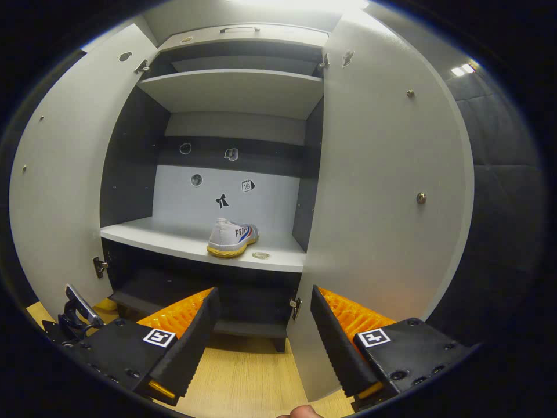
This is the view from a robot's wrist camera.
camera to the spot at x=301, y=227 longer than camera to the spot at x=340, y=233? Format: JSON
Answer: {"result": true}
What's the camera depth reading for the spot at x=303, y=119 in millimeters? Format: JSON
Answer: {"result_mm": 560}
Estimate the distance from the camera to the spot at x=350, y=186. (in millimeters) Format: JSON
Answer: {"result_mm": 205}
